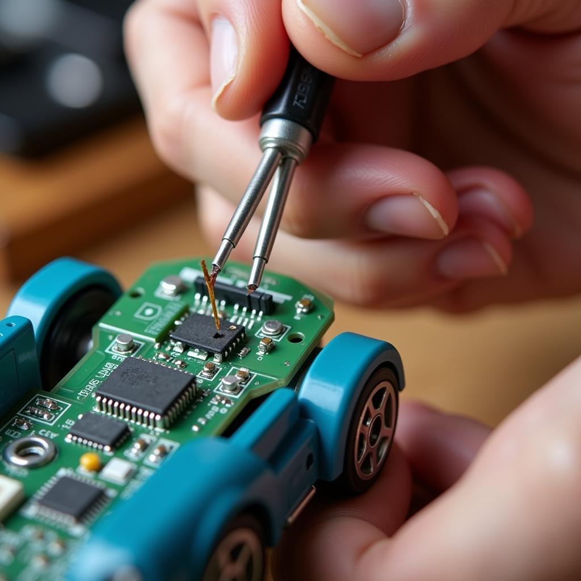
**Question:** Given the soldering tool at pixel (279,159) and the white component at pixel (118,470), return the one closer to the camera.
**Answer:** The white component

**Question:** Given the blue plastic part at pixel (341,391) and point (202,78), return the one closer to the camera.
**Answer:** The blue plastic part at pixel (341,391)

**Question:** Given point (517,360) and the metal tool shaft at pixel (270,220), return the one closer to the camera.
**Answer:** The metal tool shaft at pixel (270,220)

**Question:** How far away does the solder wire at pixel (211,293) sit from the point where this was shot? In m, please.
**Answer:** 0.196m

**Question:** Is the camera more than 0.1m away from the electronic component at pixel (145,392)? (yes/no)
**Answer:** Yes

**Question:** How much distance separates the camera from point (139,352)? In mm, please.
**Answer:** 199mm

